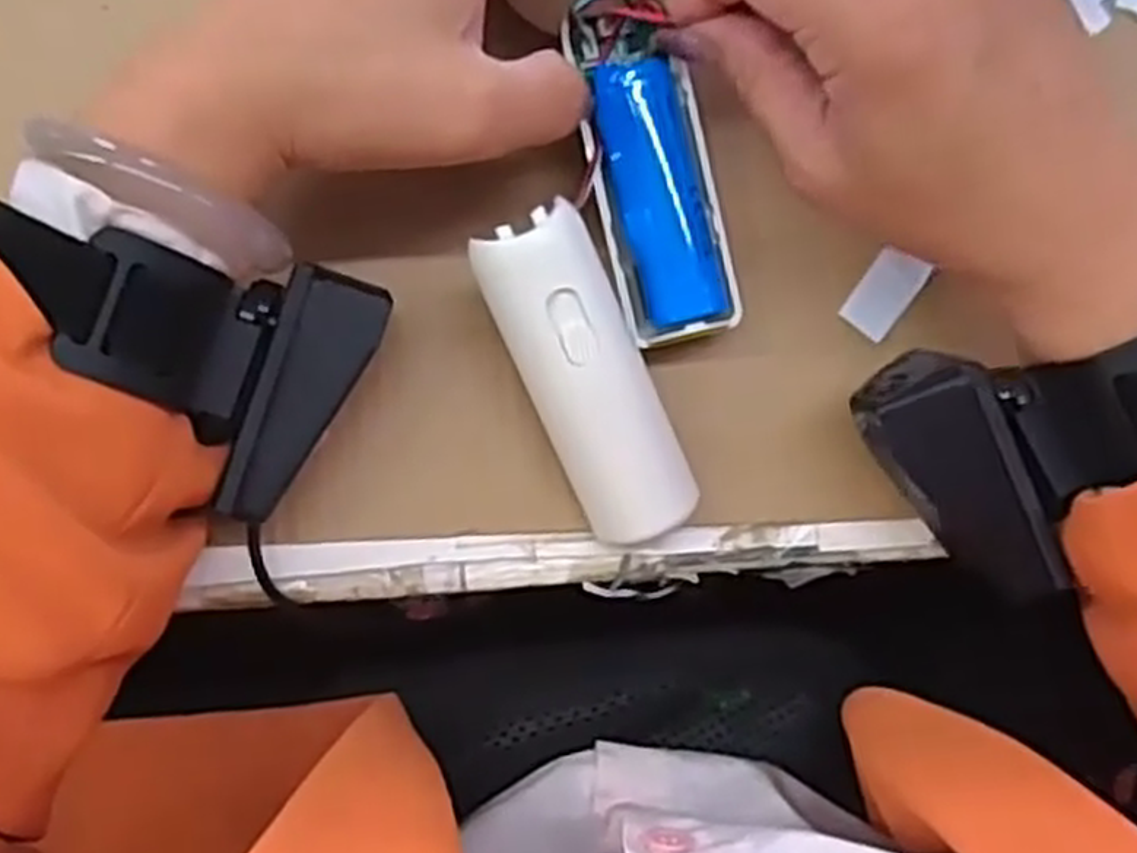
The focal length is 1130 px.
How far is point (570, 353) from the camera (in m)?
0.301
